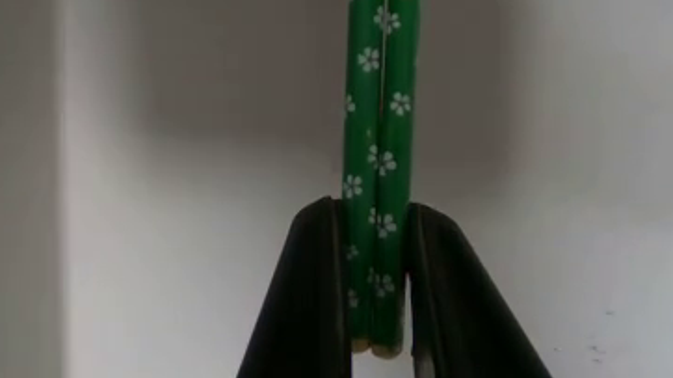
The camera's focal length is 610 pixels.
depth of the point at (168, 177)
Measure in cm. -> About 17.1 cm.
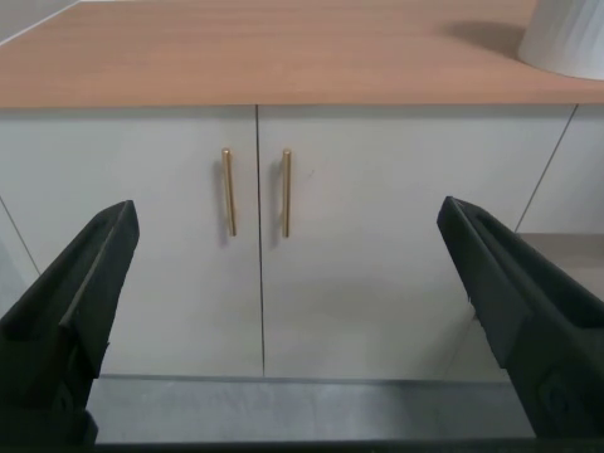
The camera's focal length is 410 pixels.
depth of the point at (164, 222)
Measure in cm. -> About 62.2 cm.
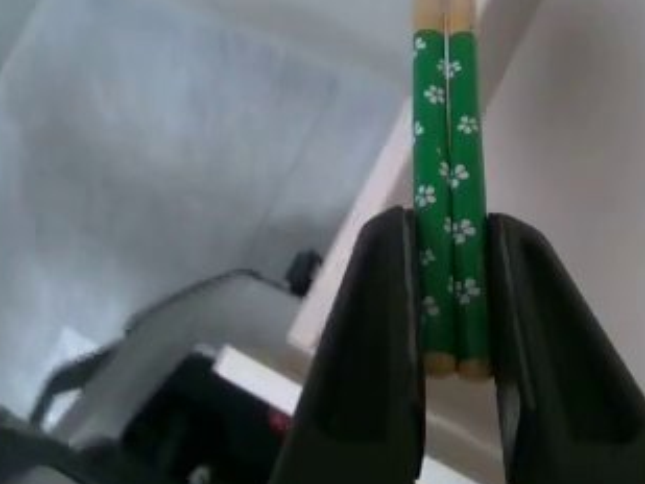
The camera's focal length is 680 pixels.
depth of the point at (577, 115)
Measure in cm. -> About 55.2 cm.
